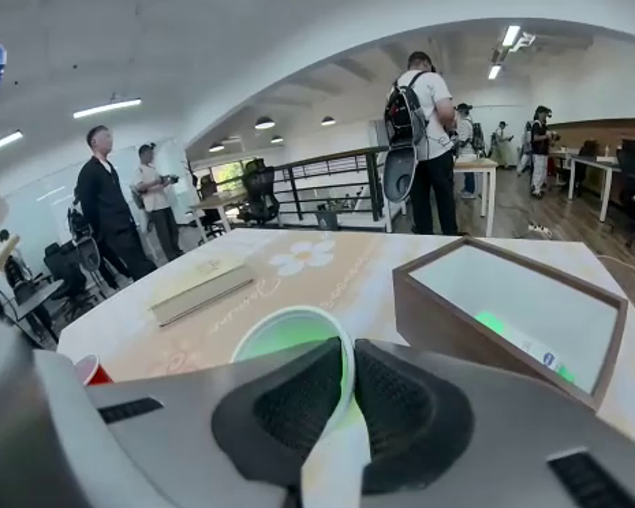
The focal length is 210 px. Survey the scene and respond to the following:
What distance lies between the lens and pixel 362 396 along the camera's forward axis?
3.62 inches

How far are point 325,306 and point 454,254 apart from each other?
0.20m

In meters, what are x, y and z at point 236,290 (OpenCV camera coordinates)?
(-0.172, 0.078, 0.434)

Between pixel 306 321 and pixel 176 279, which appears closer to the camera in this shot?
pixel 306 321

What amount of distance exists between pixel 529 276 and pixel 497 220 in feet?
8.99

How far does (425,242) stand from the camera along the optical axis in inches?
16.72

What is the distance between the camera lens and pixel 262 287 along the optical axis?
424mm

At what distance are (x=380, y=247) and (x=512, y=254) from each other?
29.4cm

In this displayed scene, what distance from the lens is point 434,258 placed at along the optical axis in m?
0.21

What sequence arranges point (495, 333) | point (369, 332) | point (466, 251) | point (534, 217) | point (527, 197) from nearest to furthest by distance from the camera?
1. point (495, 333)
2. point (466, 251)
3. point (369, 332)
4. point (534, 217)
5. point (527, 197)

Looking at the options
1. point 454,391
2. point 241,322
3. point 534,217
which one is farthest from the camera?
point 534,217

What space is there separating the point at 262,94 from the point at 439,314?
3.73 meters

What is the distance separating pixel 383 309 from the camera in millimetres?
287

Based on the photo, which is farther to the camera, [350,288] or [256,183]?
[256,183]

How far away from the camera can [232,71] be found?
8.499 feet

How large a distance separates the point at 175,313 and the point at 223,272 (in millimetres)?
130

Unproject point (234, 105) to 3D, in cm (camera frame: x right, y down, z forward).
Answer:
(-147.9, -244.5, 292.6)

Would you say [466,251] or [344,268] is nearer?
[466,251]

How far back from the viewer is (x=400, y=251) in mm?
416

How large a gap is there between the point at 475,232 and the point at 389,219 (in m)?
1.01

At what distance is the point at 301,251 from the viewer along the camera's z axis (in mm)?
537

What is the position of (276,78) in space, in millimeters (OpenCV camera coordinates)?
(-651, -2420, 2326)

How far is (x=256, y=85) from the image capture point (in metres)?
2.54
